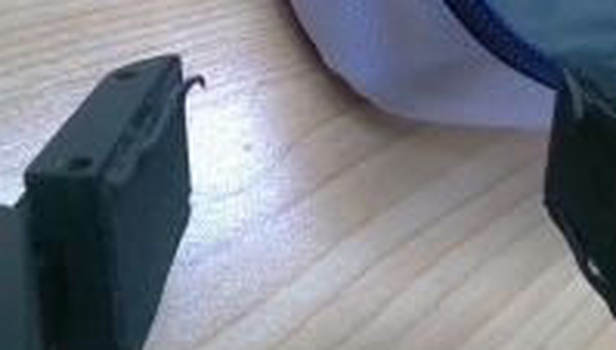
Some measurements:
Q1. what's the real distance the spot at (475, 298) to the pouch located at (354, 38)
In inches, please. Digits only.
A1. 2.3

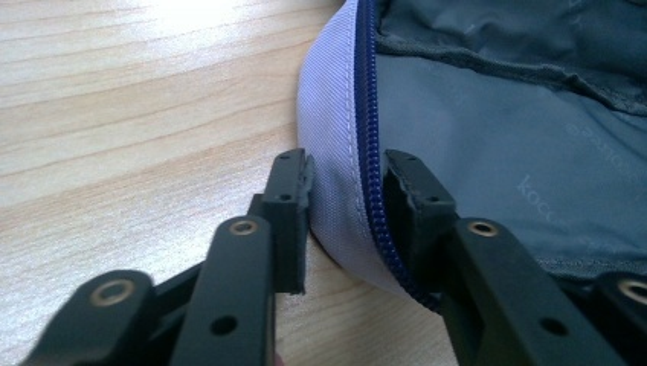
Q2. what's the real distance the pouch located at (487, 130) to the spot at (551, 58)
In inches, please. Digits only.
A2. 2.4

